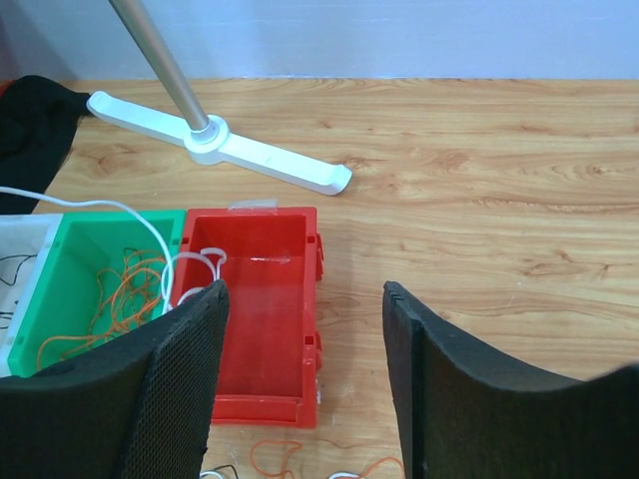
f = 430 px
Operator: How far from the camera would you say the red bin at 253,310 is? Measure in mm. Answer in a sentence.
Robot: Relative to the camera, the red bin at 253,310 sits at a depth of 421 millimetres.
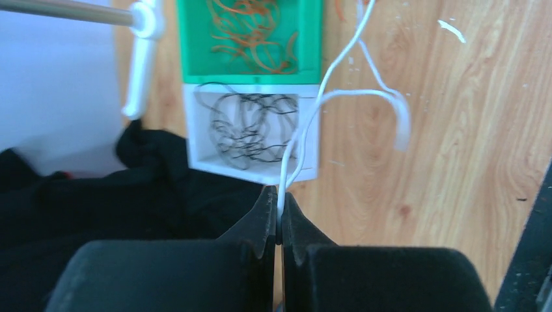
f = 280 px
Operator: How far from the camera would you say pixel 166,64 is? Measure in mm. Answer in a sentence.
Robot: Relative to the camera, pixel 166,64 sits at a depth of 498 millimetres.
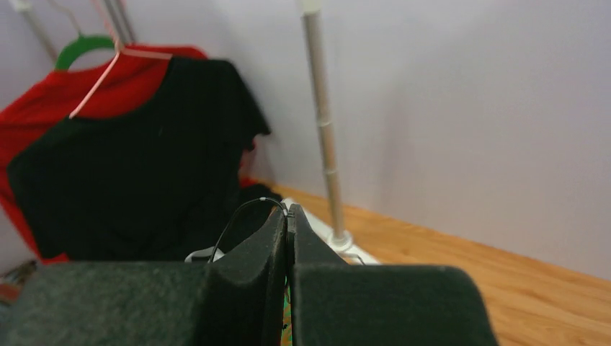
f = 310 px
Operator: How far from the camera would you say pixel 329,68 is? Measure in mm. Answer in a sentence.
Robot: Relative to the camera, pixel 329,68 sits at a depth of 589 millimetres.
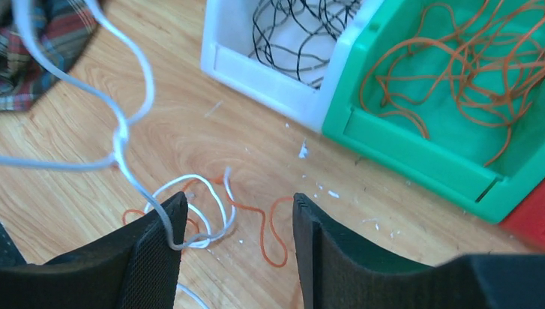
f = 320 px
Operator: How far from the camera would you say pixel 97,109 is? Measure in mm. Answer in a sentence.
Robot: Relative to the camera, pixel 97,109 sits at a depth of 319 millimetres.
